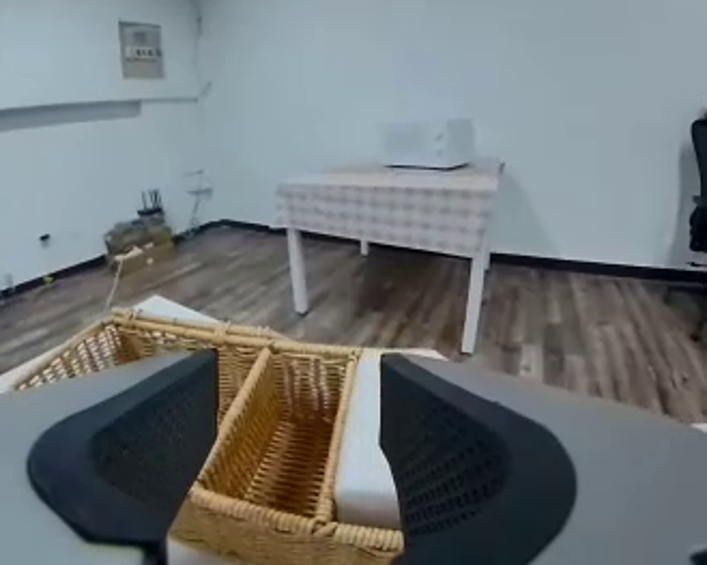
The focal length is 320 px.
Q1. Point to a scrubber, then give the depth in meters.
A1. not in the image

Q2. Locate any box and estimate the distance from the camera (meters).
A2. column 278, row 439, 0.3 m

Q3. Give the depth of the point at column 334, row 129 relative to the camera. Roughly is fine.
A3. around 2.3 m

